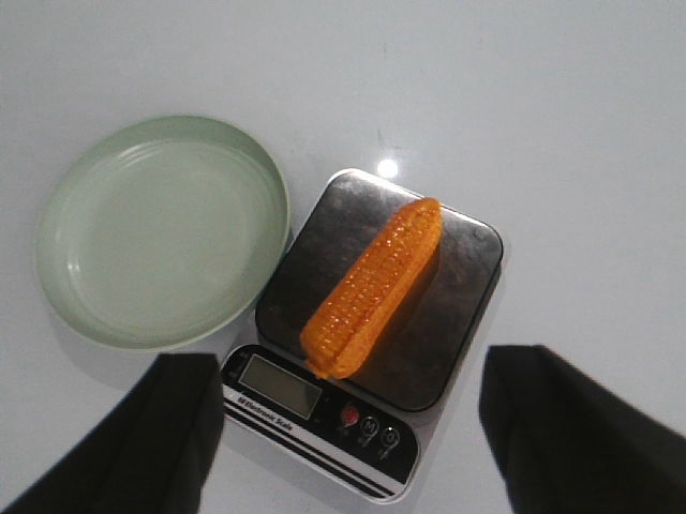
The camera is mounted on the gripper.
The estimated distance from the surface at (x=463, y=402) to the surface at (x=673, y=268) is 19 cm.
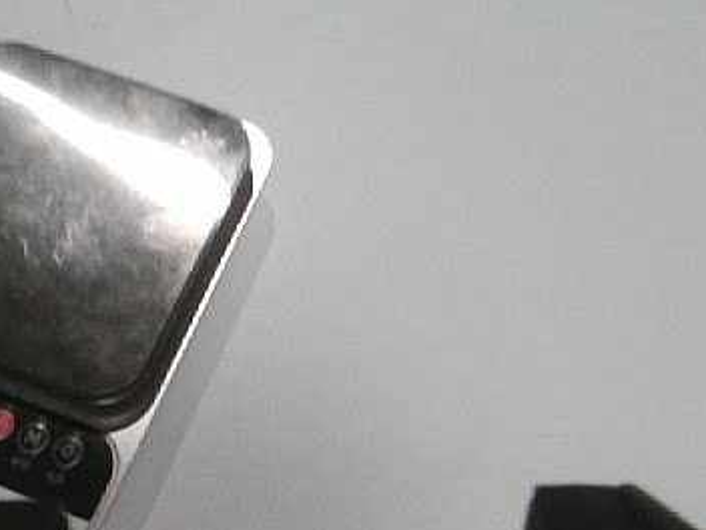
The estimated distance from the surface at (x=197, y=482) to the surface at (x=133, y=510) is 3 cm.
